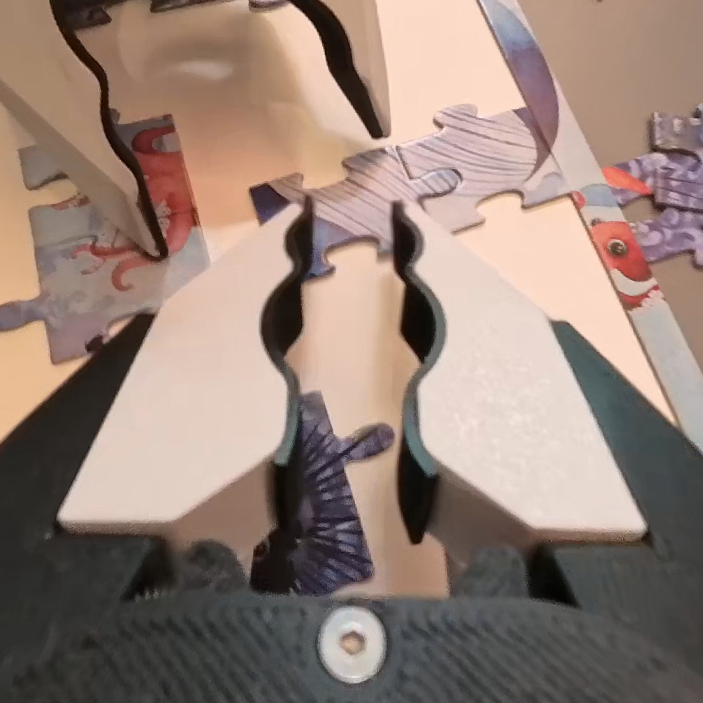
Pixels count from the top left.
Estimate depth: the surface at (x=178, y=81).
The depth is 170 millimeters.

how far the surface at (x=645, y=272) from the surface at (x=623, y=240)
approx 12 millimeters

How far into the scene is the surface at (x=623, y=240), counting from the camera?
Somewhere near 172 millimeters.

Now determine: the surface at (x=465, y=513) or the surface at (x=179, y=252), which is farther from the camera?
The surface at (x=179, y=252) is the farther one.

